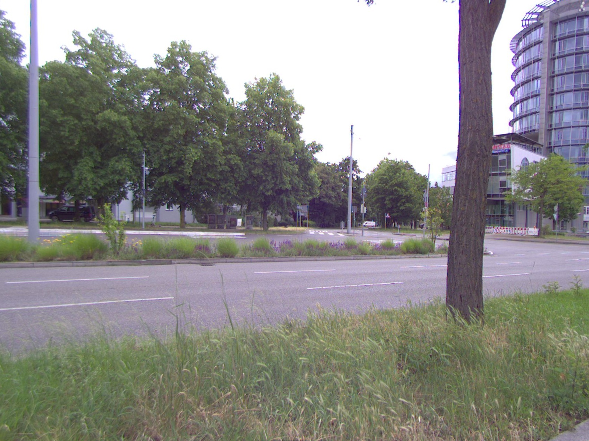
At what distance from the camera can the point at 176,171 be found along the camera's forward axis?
30148 millimetres

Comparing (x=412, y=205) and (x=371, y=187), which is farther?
(x=371, y=187)

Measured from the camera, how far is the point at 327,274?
10.4 metres

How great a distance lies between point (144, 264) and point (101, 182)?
60.1 ft

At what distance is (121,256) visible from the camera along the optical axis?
12.6m

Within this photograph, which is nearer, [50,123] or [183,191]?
[50,123]

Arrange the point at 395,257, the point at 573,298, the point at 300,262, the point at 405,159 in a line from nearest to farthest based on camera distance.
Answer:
the point at 573,298 → the point at 300,262 → the point at 395,257 → the point at 405,159

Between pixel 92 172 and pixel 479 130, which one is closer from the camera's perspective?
pixel 479 130

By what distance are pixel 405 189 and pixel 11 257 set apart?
2160 inches

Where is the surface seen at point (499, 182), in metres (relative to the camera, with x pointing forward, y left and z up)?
(70.54, -40.08, 7.10)

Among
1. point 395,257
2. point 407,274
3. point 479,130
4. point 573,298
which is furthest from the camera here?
point 395,257

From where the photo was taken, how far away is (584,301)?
6.21m

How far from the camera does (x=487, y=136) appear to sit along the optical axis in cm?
428

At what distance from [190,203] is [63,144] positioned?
10678 mm

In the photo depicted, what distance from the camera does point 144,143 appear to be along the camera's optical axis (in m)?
29.2

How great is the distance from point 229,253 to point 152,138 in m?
19.8

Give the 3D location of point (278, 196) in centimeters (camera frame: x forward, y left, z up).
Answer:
(3280, 141, 211)

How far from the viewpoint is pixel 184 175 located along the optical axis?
30.1 m

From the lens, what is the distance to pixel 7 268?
1009 centimetres

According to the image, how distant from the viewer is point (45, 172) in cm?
2978

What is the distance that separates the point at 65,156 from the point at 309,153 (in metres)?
21.7

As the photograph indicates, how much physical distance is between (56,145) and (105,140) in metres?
3.36

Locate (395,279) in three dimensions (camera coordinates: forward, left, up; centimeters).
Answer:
(983, -276, -155)
